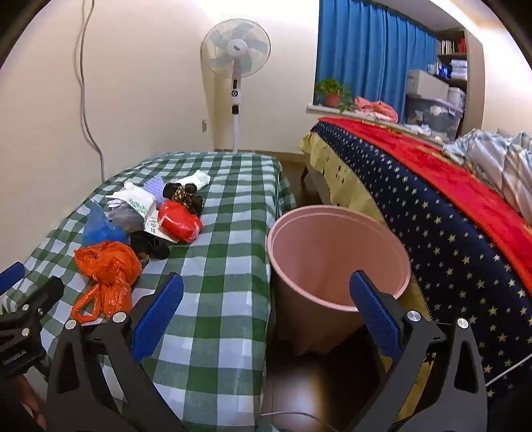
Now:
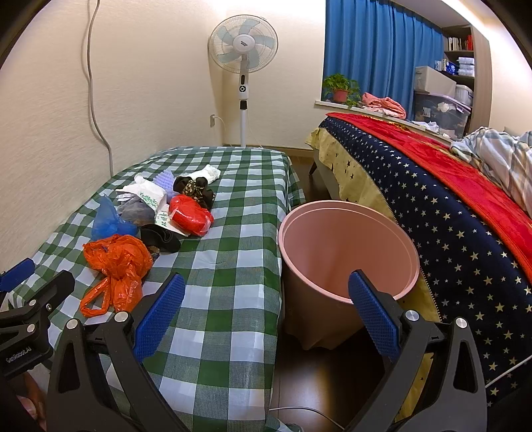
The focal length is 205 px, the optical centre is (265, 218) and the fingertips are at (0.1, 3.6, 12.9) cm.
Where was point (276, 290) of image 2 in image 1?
[264, 297]
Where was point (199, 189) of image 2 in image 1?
[188, 195]
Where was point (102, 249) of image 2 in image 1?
[92, 255]
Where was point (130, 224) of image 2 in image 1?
[120, 230]
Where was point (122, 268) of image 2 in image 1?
[112, 274]
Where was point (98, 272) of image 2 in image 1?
[89, 278]
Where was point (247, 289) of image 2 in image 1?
[235, 296]
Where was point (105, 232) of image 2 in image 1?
[96, 238]
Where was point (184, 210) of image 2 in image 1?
[173, 216]
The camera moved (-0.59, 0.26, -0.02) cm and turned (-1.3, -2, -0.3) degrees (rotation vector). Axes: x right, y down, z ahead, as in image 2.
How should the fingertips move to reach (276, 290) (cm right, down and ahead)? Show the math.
In image 1: (264, 297)
Lens distortion: small
With the camera's turn undone = (264, 297) rotated by (1.3, 2, 0.3) degrees = (271, 292)
Disparity in x = 271 - 276 = -5 px, too small to triangulate
Depth by eye: about 22.5 cm
Right of the camera: about 1.2 cm
Down from the camera: about 8.4 cm
From the fingertips = (right, down, depth) - fingertips = (1.2, 8.4, 22.5) - (0.1, 3.6, 12.9) = (1.1, 4.8, 9.6) cm
Between the fingers? no
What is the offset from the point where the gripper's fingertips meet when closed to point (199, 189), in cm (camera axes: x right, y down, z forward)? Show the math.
In image 1: (188, 195)
Lens distortion: small
With the camera's turn undone = (188, 195) rotated by (1.3, 2, 0.3) degrees = (196, 190)
Disparity in x = 196 - 199 = -3 px, too small to triangulate
Depth by eye: about 33.9 cm
Right of the camera: about -11.4 cm
Down from the camera: about -5.0 cm
From the fingertips = (right, down, depth) - fingertips = (-11.4, -5.0, 33.9) - (0.1, 3.6, 12.9) = (-11.5, -8.6, 21.0) cm
Between the fingers? no
